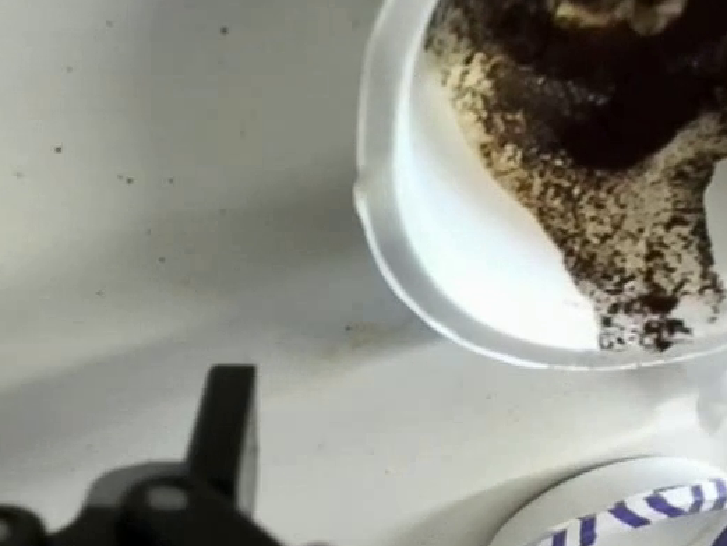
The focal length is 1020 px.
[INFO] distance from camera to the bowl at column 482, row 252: 21.8 cm
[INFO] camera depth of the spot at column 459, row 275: 20.8 cm
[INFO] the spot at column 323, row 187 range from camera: 24.9 cm
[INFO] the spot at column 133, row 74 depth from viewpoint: 21.3 cm
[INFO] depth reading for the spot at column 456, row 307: 20.8 cm
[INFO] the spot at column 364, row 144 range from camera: 17.7 cm
